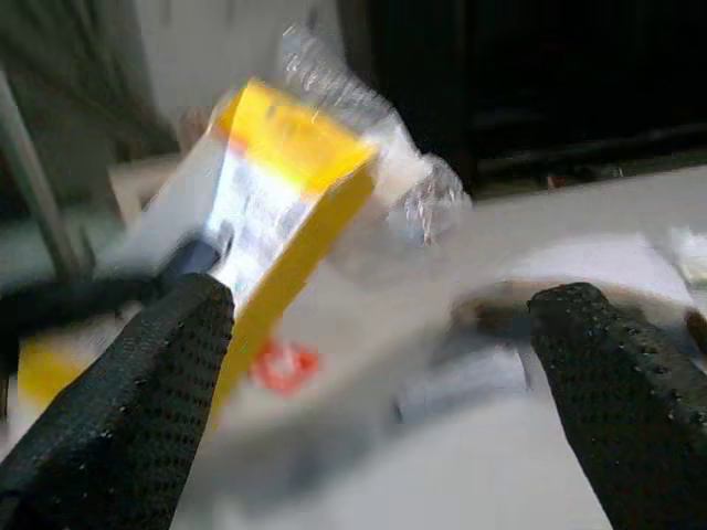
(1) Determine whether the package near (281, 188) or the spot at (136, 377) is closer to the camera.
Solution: the spot at (136, 377)
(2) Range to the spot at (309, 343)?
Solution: roughly 46.5 centimeters
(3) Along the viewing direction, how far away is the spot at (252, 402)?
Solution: roughly 38.7 centimeters
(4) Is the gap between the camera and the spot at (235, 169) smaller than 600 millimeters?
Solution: yes
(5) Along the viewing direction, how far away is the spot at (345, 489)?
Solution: roughly 27.8 centimeters
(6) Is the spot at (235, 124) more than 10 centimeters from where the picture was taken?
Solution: yes
